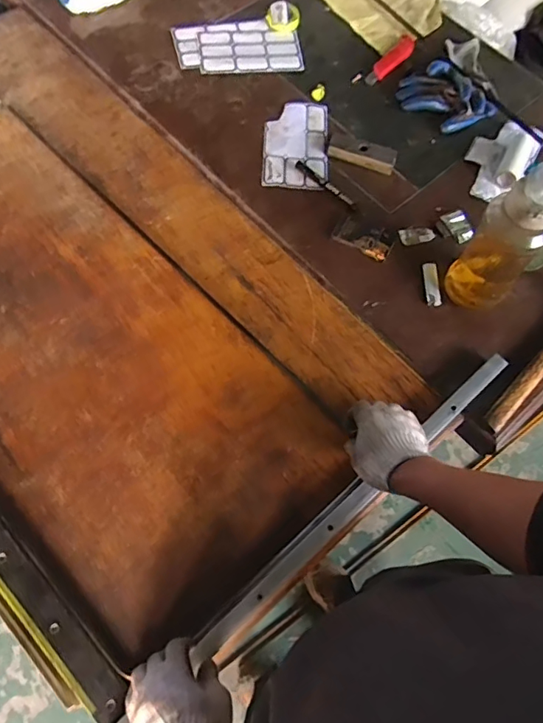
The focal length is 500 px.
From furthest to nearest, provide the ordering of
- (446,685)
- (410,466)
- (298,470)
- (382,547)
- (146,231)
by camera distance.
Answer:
(382,547)
(146,231)
(298,470)
(410,466)
(446,685)

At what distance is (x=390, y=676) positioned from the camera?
29.9 cm

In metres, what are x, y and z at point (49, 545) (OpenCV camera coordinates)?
(-0.302, 0.252, 0.661)

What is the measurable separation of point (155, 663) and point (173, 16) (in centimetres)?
122.1

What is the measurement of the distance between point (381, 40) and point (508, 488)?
102.6 centimetres

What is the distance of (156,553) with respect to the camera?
0.667m

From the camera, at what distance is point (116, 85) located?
102.9 centimetres

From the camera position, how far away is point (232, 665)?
1.241 m

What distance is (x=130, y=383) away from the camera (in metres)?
0.770

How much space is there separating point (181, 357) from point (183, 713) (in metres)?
0.482

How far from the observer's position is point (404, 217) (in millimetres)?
929

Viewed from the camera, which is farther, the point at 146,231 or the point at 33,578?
the point at 146,231

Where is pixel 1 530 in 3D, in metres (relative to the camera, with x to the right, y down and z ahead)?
(-0.367, 0.232, 0.665)

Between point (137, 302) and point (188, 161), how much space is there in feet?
0.982

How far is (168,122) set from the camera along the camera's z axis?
1000 millimetres

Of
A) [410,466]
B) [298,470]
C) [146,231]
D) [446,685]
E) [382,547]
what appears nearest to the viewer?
[446,685]

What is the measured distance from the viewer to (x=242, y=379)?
2.542 feet

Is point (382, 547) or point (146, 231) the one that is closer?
point (146, 231)

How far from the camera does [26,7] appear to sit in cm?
111.3

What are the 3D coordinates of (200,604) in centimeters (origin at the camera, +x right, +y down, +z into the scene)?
(-9.5, 32.6, 63.6)

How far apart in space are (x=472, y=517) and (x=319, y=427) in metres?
0.273

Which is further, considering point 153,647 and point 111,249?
point 111,249

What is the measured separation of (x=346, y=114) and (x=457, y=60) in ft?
0.905
